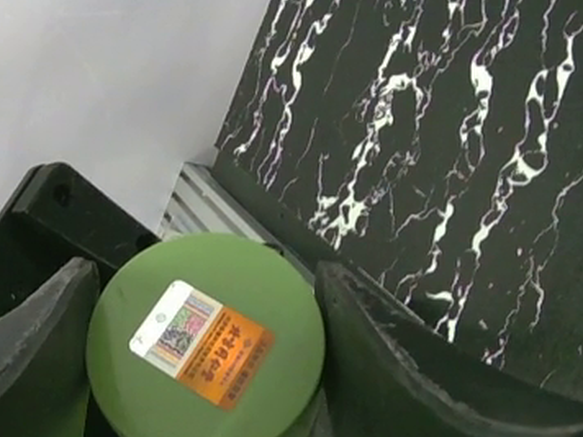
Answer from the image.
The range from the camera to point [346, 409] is 12.4 centimetres.
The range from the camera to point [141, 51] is 70.0 centimetres.
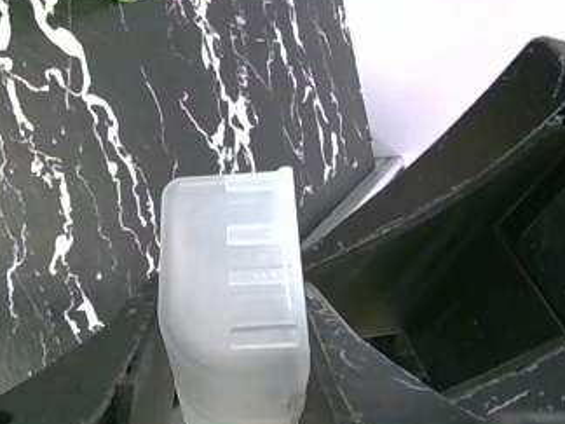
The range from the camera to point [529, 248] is 18.6 centimetres.
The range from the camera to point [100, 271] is 35.4 centimetres.
